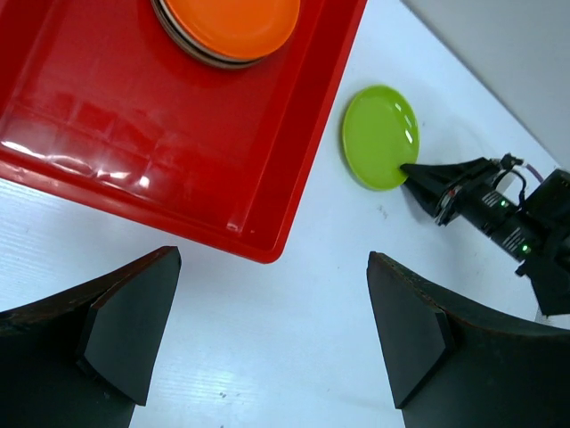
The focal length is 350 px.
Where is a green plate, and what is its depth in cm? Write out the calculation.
Pixel: (380, 133)
Opposite edges: (380, 86), (380, 189)
Apparent span = 189 - 86 = 103 px
Actual span ≈ 14.9 cm
Distance = focal length × actual span / apparent span = 350 × 14.9 / 103 = 50.6 cm
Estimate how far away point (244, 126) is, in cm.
41.3
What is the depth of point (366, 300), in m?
0.531
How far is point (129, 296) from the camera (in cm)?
10.4
